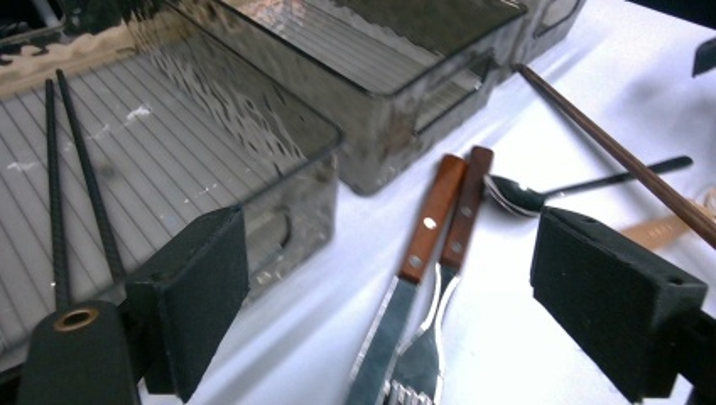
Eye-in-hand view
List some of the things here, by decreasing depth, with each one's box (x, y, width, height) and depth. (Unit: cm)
gray transparent plastic bin: [500, 0, 86, 81]; 31.4 cm
gray transparent plastic bin: [176, 0, 351, 194]; 31.2 cm
gray transparent plastic bin: [0, 2, 341, 368]; 25.4 cm
black spoon: [485, 155, 207, 61]; 23.0 cm
brown wooden chopstick: [515, 64, 201, 184]; 21.1 cm
black chopstick: [46, 79, 27, 231]; 19.1 cm
knife with wooden handle: [346, 155, 120, 250]; 16.9 cm

